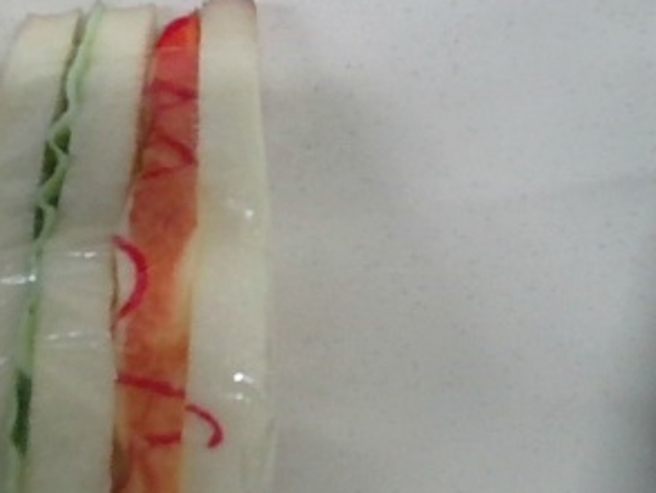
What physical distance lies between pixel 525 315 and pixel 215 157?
100 millimetres

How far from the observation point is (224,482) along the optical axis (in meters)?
0.108

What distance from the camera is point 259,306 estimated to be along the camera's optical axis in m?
0.117

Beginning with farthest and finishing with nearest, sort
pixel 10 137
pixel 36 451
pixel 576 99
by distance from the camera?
pixel 576 99, pixel 10 137, pixel 36 451

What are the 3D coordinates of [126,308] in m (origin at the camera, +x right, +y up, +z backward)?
(-0.026, -0.008, -0.111)

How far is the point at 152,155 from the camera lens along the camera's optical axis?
123 mm

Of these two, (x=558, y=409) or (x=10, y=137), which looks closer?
(x=10, y=137)

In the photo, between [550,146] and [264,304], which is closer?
[264,304]

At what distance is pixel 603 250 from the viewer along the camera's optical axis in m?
0.198

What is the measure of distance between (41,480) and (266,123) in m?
0.099

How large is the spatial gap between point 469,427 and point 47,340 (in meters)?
0.122

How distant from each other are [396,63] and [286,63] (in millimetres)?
23

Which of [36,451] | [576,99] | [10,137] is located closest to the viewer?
[36,451]

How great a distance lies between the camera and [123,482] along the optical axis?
10.4 centimetres

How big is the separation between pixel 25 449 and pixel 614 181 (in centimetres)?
13.9

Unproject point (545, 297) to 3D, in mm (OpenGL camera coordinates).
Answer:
(47, -11, -199)

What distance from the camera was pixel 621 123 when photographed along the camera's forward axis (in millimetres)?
191

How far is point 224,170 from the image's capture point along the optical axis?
0.124 m

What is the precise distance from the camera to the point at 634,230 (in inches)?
7.78

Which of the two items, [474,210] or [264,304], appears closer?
[264,304]

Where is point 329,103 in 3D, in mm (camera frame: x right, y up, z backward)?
(0, 30, -183)

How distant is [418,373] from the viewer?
0.201 metres

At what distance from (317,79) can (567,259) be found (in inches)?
2.67
